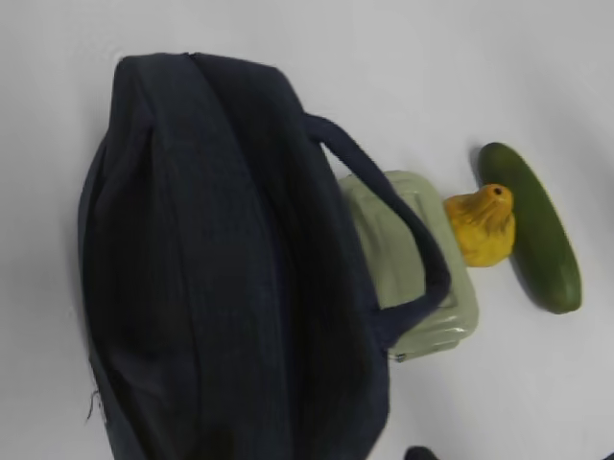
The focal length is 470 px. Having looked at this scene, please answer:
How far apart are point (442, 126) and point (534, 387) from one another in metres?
0.27

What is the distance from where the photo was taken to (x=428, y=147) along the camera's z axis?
1.602 feet

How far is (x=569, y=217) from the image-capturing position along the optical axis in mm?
506

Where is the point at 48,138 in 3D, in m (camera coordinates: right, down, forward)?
(-0.212, -0.063, 0.391)

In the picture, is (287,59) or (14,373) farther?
(287,59)

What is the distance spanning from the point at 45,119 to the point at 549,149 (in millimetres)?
507

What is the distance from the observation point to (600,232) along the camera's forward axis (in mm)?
510

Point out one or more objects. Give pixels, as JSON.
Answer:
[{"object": "bag", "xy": [222, 288]}, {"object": "lunch box", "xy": [413, 260]}]

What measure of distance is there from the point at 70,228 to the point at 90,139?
8.0 cm

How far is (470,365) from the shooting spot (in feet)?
1.37

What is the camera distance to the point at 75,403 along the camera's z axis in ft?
1.08

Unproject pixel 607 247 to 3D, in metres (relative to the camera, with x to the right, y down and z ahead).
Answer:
(0.319, 0.035, 0.505)

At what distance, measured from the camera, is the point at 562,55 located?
23.45 inches

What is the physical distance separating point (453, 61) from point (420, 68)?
4.6cm

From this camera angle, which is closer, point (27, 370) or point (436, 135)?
point (27, 370)

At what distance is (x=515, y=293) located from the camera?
456 mm

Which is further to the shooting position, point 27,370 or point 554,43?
point 554,43

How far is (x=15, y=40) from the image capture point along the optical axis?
41.4cm
